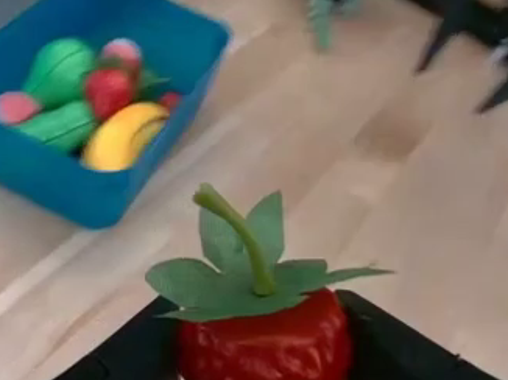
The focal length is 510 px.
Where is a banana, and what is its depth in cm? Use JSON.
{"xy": [120, 139], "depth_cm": 33.0}
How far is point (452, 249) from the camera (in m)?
0.389
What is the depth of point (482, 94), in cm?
53.9
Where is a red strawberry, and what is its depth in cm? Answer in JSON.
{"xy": [109, 87], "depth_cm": 33.6}
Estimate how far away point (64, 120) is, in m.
0.328
